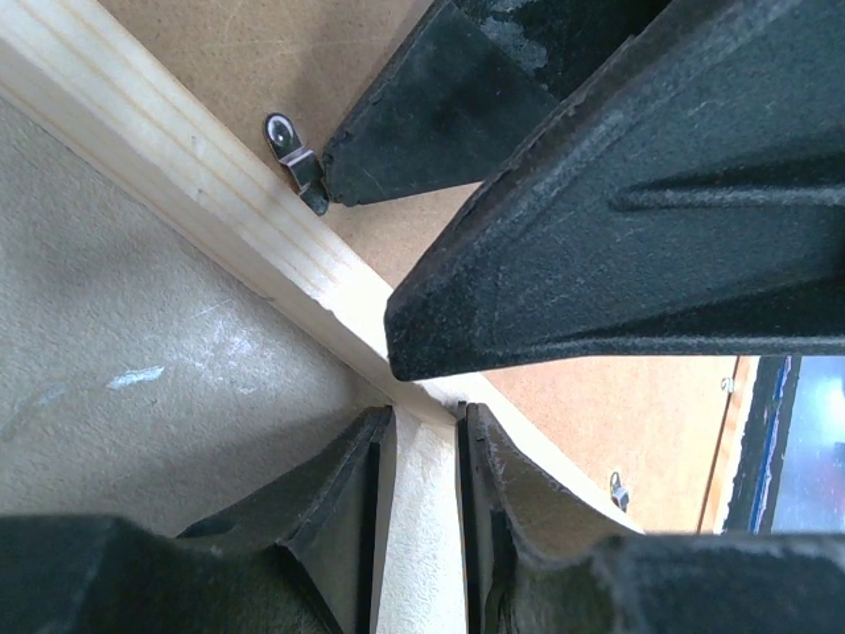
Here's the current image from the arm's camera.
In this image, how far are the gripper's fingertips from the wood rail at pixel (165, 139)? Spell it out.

nine centimetres

